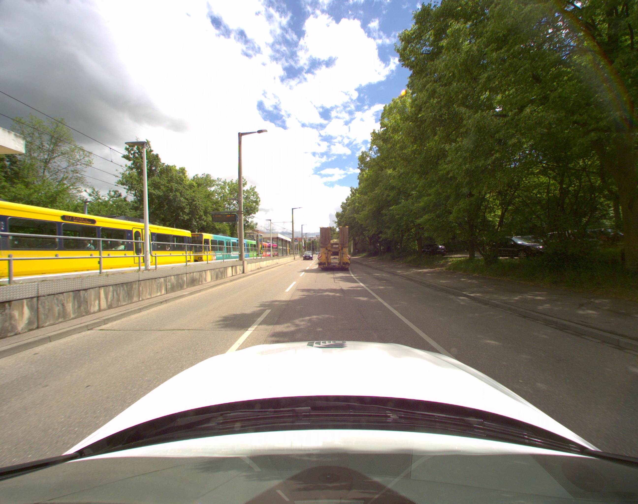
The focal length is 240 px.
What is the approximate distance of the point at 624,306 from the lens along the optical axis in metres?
5.40

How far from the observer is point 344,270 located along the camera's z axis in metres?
19.3

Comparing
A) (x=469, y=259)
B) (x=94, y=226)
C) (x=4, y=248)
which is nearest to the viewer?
(x=4, y=248)

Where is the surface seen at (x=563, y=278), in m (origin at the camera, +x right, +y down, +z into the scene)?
(8.68, 1.00, 8.64)

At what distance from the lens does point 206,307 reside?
6.65 metres

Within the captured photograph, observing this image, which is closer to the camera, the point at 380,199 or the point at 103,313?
the point at 103,313

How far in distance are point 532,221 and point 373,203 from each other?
45.9ft

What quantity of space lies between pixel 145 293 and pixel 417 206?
1307 cm

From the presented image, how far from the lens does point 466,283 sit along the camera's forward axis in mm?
9681

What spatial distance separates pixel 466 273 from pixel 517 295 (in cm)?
600

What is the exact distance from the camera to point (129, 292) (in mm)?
6539

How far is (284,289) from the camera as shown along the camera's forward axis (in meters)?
9.71

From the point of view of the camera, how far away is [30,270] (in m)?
8.77

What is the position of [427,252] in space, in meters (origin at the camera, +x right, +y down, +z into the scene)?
(9.39, 0.15, 21.63)

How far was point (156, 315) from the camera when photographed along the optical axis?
573 centimetres

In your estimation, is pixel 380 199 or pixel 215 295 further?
pixel 380 199

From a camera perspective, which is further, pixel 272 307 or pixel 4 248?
pixel 4 248

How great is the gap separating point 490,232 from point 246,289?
1152 cm

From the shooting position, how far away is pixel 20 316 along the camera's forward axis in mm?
4186

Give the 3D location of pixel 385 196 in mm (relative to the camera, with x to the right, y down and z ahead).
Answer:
(4950, -4224, 18920)

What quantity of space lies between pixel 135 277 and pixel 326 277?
906 centimetres

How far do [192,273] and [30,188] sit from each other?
18155 mm

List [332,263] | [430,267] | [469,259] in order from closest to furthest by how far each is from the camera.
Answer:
[469,259]
[430,267]
[332,263]
